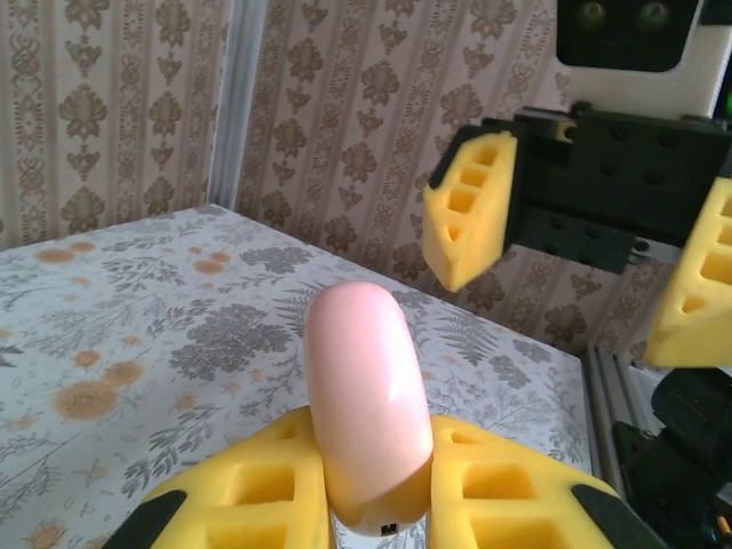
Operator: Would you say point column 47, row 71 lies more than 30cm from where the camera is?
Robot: yes
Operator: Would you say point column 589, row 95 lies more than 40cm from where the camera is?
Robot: no
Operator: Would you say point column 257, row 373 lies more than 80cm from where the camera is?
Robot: no
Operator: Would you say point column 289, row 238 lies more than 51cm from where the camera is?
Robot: yes
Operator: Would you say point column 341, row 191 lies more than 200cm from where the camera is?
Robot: no
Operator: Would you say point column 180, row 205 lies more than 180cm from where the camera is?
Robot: no
